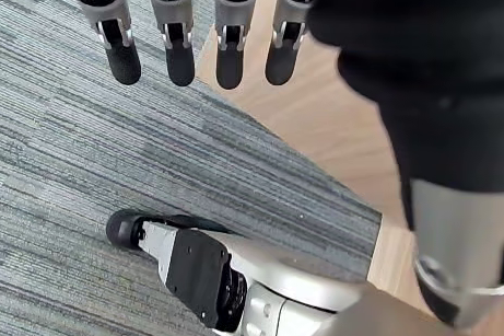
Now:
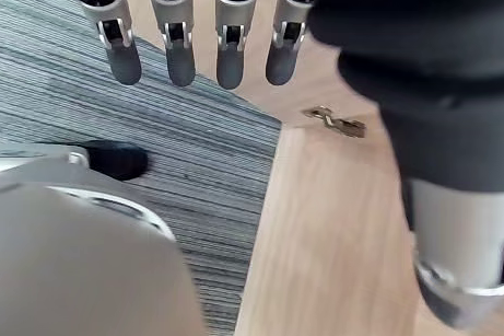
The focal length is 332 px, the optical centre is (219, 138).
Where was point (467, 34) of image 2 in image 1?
on the gripper
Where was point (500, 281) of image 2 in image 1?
on the gripper
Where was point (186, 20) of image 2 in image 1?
on the gripper
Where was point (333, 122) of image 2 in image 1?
hidden
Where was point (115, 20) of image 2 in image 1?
on the gripper
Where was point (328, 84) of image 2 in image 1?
hidden
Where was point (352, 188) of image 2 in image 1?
hidden
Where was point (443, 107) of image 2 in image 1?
on the gripper
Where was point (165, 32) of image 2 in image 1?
on the gripper
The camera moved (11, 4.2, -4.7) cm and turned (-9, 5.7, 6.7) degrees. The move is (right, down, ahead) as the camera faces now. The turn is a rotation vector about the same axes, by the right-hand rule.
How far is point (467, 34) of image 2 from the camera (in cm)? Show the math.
In image 1: it moves with the camera, so can't triangulate
Estimated depth ~ 4.2 cm
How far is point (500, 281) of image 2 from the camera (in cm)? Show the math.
In image 1: it moves with the camera, so can't triangulate
Estimated depth ~ 6.0 cm
